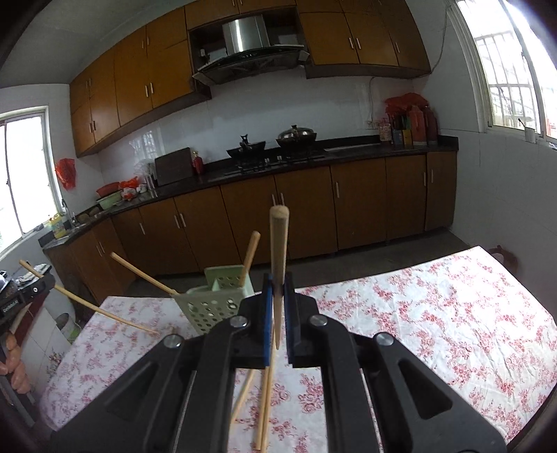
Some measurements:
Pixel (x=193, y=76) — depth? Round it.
49 inches from the camera.

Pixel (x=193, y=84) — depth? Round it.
51 inches from the camera.

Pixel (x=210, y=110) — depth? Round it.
67 inches from the camera.

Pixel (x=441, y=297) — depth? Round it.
13 inches from the camera.

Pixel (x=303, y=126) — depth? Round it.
69 inches from the camera.

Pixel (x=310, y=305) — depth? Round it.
4 inches from the camera.

